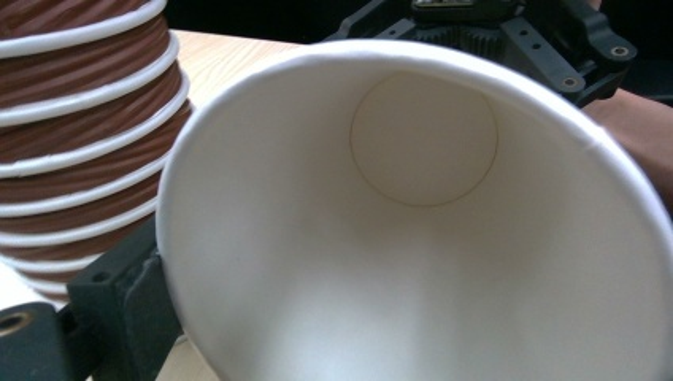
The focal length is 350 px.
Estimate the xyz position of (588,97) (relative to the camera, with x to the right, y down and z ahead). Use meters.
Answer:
(0.094, -0.035, 0.128)

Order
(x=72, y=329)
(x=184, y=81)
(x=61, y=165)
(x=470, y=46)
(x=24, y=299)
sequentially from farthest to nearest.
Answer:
(x=24, y=299)
(x=470, y=46)
(x=184, y=81)
(x=61, y=165)
(x=72, y=329)

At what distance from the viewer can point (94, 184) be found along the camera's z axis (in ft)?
0.35

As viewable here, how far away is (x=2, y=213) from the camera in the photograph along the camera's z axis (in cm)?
10.1

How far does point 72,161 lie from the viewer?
0.10 m

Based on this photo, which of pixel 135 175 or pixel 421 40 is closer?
pixel 135 175

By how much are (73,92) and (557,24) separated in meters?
0.18

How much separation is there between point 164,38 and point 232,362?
10.7 cm

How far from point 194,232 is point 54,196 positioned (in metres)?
0.07

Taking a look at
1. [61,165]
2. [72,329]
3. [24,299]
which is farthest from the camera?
[24,299]

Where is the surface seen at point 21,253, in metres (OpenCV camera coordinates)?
(-0.108, 0.021, 0.117)

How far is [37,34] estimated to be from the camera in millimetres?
82

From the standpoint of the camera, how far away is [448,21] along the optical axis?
160 millimetres

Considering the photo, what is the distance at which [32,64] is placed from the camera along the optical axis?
0.277ft

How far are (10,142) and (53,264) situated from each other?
4.9cm

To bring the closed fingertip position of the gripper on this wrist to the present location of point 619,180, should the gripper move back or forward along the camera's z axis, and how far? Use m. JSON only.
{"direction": "back", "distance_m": 0.072}

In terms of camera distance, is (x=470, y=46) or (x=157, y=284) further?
(x=470, y=46)

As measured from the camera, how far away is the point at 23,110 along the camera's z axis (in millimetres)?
87

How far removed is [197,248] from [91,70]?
0.07m

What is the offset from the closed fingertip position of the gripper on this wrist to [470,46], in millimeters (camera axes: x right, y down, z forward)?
(53, -75, 46)

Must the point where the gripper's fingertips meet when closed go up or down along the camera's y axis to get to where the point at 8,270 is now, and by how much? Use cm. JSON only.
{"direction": "down", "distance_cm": 4.0}

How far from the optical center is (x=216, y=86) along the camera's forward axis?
39.7 cm

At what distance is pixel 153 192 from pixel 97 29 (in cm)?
5.5

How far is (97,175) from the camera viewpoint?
0.351ft

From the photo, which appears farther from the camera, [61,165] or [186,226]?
[61,165]

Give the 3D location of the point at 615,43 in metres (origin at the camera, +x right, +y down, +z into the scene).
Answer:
(0.101, -0.053, 0.124)

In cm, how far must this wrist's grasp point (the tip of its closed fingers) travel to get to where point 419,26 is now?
10.6
